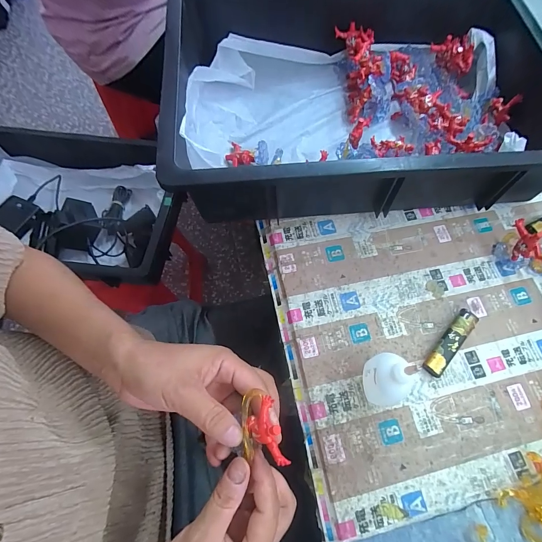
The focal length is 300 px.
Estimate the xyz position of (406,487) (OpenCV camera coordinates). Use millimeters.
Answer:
(120, 191, 244)

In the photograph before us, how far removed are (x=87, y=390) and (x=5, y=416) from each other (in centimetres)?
11.3

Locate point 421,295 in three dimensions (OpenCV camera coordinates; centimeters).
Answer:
(16.9, 2.8, 32.0)

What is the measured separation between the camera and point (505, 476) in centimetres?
24.1

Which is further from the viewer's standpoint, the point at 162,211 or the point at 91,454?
the point at 162,211

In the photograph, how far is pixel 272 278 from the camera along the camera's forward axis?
1.139ft

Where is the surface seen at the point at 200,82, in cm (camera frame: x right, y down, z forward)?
(-8.1, -22.7, 40.0)

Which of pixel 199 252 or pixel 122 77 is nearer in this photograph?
pixel 122 77

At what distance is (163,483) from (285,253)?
11.81 inches

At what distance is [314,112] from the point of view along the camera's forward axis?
43.1cm

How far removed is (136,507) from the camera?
0.301 metres

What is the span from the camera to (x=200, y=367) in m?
0.252

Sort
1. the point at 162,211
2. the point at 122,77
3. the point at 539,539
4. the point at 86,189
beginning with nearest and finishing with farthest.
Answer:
the point at 539,539 → the point at 162,211 → the point at 86,189 → the point at 122,77

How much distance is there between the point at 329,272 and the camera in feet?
1.106

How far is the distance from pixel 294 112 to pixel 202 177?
0.225 m

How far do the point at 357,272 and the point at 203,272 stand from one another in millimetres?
892

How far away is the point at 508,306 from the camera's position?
0.309m

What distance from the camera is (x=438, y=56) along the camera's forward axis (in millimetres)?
438

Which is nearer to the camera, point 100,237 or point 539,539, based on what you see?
point 539,539

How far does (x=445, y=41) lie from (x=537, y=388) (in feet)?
1.505

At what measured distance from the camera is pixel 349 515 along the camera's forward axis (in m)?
0.238

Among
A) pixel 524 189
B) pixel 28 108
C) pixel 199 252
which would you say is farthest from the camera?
pixel 28 108

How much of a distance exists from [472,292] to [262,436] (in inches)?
10.66
